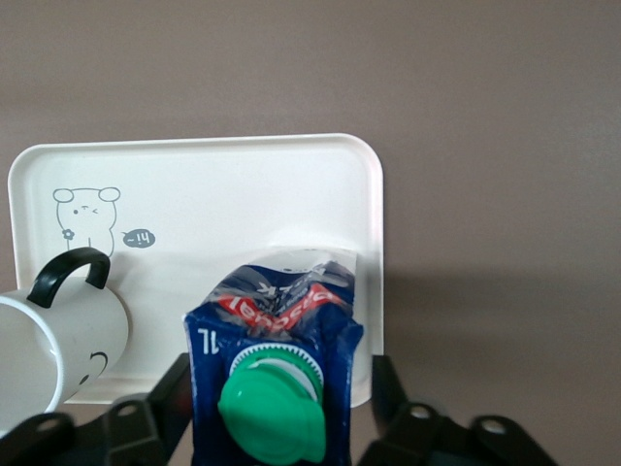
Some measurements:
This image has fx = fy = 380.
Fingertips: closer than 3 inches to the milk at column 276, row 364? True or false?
True.

